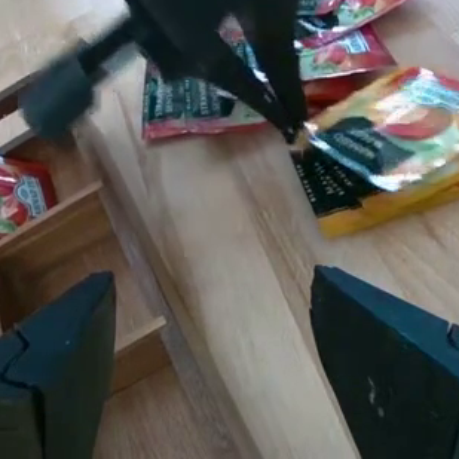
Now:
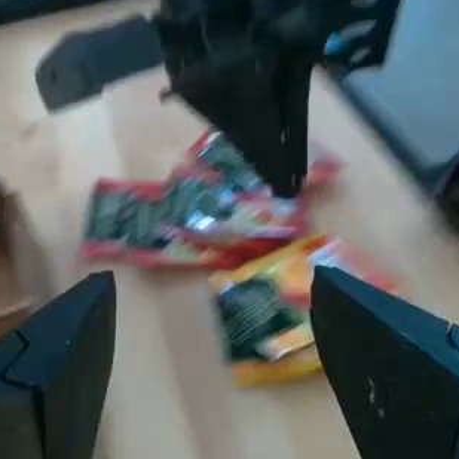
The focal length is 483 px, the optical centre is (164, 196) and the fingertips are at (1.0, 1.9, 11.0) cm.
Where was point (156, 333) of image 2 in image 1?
[234, 199]
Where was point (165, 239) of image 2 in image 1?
[229, 105]
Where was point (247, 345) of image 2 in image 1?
[332, 197]
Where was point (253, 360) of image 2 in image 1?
[340, 211]
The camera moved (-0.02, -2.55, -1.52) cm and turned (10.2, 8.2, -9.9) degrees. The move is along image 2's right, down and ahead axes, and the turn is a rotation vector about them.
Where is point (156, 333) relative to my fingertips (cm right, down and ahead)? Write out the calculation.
Match in image 1: (234, 199)
Lens distortion: small
Corrected for the turn = (234, 199) rotated by (-10.2, -8.2, 9.9) degrees = (156, 291)
Parallax in y = 291 - 333 = -42 px
Pixels from centre = 291 - 196 = 95 px
Depth = (focal length * move down - pixels from centre * move ahead) / parallax = (483 * (-2.55) - 95 * (-1.52)) / (-42) = (-1231.65 - (-144.4)) / (-42) = -1087.25 / (-42) = 25.9 cm
Right of the camera = (x - centre x) * depth / focal length = (156 - 164) * 25.9 / 483 = -0.4 cm
Down from the camera = (y - centre y) * depth / focal length = (333 - 196) * 25.9 / 483 = 7.3 cm
Offset = (right, down, depth) - fingertips = (-0.4, 7.3, 25.9) - (1.0, 1.9, 11.0) = (-1.4, 5.4, 14.9) cm
Between the fingers? no
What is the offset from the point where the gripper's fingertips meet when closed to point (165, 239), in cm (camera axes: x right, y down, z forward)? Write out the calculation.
Match in image 1: (229, 105)
Lens distortion: small
Corrected for the turn = (229, 105) rotated by (-10.2, -8.2, 9.9) degrees = (166, 198)
Parallax in y = 198 - 239 = -41 px
Pixels from centre = 198 - 196 = 2 px
Depth = (focal length * move down - pixels from centre * move ahead) / parallax = (483 * (-2.55) - 2 * (-1.52)) / (-41) = (-1231.65 - (-3.04)) / (-41) = -1228.61 / (-41) = 30.0 cm
Right of the camera = (x - centre x) * depth / focal length = (165 - 164) * 30.0 / 483 = 0.1 cm
Down from the camera = (y - centre y) * depth / focal length = (239 - 196) * 30.0 / 483 = 2.7 cm
Offset = (right, down, depth) - fingertips = (0.1, 2.7, 30.0) - (1.0, 1.9, 11.0) = (-0.9, 0.8, 19.0) cm
Between the fingers? no
